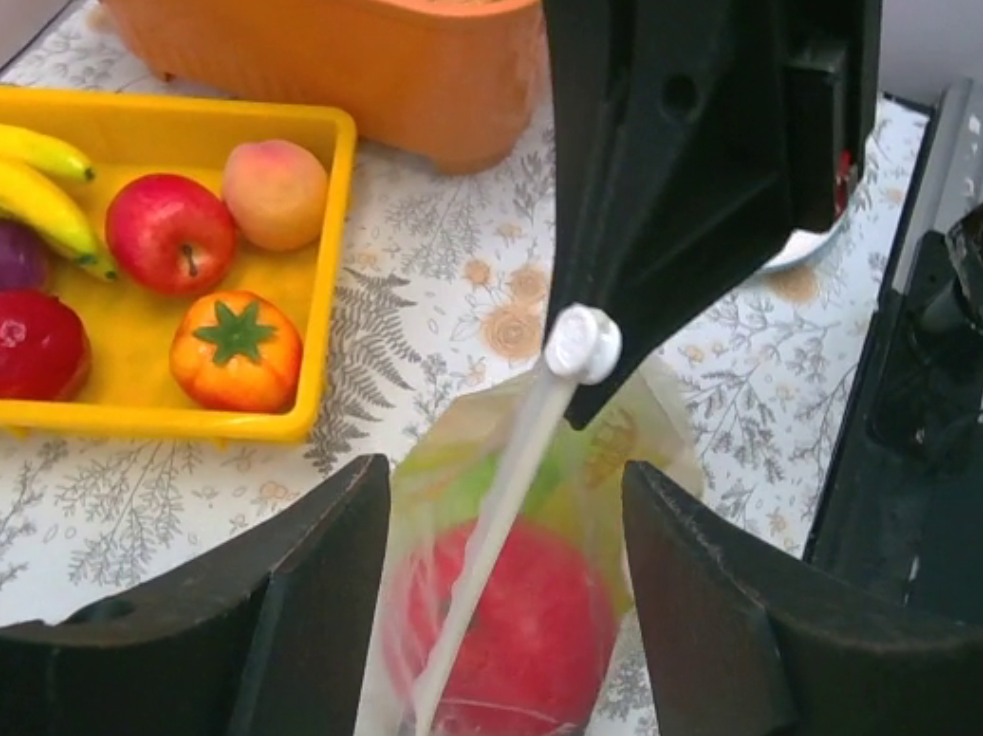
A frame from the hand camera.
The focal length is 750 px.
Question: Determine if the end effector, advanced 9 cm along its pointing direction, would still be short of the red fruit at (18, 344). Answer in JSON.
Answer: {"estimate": true}

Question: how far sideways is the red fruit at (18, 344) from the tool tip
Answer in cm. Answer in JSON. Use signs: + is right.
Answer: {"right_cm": -28.3}

